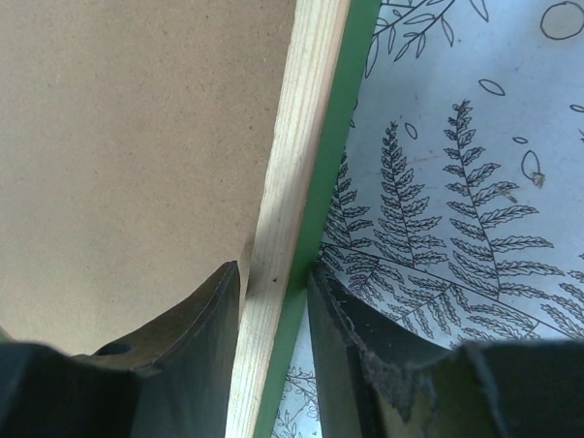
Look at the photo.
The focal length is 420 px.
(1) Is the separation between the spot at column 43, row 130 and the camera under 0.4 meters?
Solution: yep
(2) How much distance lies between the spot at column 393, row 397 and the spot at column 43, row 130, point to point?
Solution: 0.212 meters
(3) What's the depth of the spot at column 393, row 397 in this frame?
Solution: 0.048 meters
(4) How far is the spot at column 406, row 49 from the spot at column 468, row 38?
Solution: 0.016 meters
